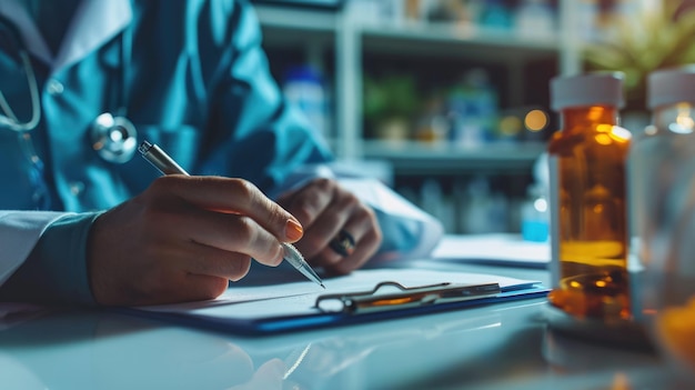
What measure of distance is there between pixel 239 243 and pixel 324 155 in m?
0.68

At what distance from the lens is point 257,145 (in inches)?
45.8

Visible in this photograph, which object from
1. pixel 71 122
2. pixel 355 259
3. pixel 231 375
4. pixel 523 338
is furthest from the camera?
pixel 71 122

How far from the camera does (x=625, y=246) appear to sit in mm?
445

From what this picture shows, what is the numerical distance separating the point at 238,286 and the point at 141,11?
603 millimetres

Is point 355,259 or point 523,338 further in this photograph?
point 355,259

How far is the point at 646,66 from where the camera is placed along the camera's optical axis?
268 cm

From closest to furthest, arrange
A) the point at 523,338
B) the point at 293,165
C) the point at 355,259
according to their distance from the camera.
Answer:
1. the point at 523,338
2. the point at 355,259
3. the point at 293,165

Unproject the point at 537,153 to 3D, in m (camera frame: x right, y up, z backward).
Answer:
(0.71, 0.15, -2.63)

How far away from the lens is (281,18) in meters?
2.14

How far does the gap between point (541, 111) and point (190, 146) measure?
1.88 m

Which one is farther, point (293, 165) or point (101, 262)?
point (293, 165)

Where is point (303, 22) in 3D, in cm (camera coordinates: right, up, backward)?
(-14, 54, -218)

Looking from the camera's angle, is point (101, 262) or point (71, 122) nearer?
point (101, 262)

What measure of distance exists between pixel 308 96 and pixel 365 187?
1191 mm

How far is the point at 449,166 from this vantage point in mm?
2729

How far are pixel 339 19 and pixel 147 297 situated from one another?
177cm

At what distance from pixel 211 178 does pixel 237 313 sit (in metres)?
0.12

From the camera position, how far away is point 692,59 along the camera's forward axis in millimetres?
2680

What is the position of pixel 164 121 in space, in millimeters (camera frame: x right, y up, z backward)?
(-278, 111, -1066)

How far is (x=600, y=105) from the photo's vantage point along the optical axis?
1.49ft

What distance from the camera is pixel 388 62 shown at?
269 centimetres

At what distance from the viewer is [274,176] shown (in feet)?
3.62
